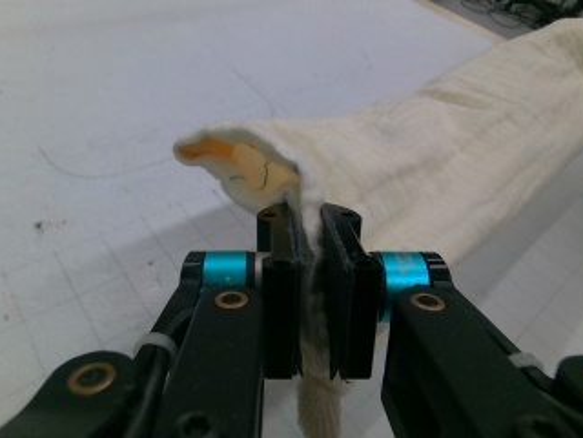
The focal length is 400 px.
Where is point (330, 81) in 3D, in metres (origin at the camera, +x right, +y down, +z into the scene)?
(0.030, -0.109, 0.315)

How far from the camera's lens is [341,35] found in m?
0.382

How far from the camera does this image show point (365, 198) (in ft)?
0.448

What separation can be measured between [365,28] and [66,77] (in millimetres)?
294

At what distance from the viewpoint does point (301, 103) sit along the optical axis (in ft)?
0.929

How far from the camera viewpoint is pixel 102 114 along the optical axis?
22.9cm

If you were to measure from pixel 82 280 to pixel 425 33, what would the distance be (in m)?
0.426

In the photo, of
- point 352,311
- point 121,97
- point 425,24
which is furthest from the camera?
point 425,24

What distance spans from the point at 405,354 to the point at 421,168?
0.366 ft

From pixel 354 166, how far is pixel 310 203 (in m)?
0.035

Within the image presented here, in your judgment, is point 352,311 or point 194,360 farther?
point 352,311

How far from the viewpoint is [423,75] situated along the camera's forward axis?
35.8 centimetres

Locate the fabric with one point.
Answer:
(443, 145)

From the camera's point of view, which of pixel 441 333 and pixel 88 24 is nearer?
pixel 441 333

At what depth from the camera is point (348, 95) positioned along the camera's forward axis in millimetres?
306

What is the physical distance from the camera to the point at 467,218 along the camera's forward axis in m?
0.162

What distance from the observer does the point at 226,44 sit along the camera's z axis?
0.322 metres

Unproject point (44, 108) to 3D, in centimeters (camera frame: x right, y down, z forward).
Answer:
(-14.4, -6.4, 22.1)
